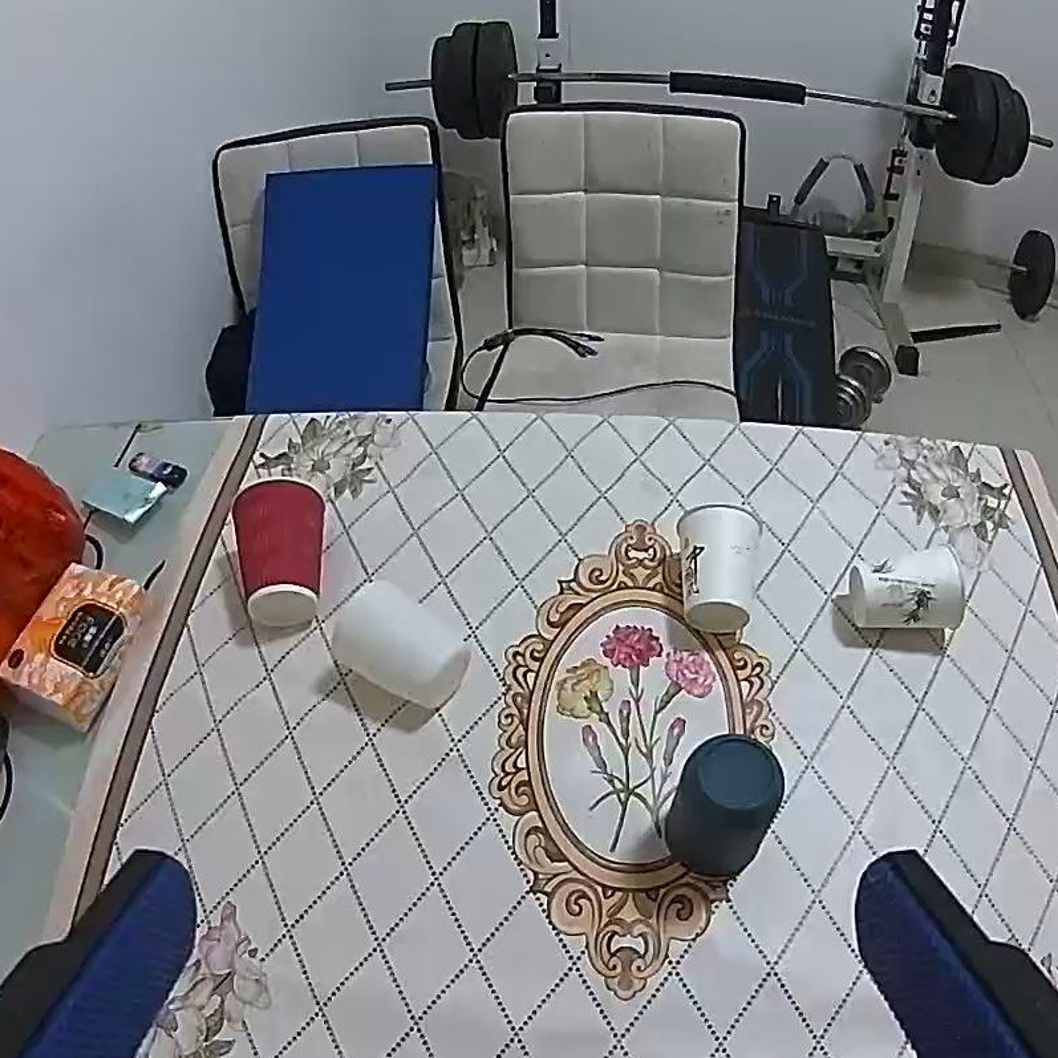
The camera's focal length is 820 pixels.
Question: Approaching the plain white cup seen at (398, 640) to sweep it apart from the printed white cup seen at (718, 564): come at it from the left or right, in camera terms? Return JSON.
Answer: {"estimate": "right"}

Question: Suppose a gust pushed the red cup seen at (276, 550) leftward in the camera's view. Would that bring it nearer to the printed white cup seen at (718, 564) side to side? Return JSON.
Answer: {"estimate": "no"}

Question: If the red cup seen at (276, 550) were pushed directly toward the centre of the photo, which way would it move in the image, right or left? Return JSON.
Answer: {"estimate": "right"}

Question: Taking horizontal pixel position as a number rising toward the right, does the dark blue cup seen at (725, 802) score higher than the plain white cup seen at (398, 640)? Return JSON.
Answer: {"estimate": "yes"}

Question: A person stands in front of the camera, facing it. Which of their hands, right or left, is nearer to the dark blue cup seen at (725, 802)? Return JSON.
Answer: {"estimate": "left"}

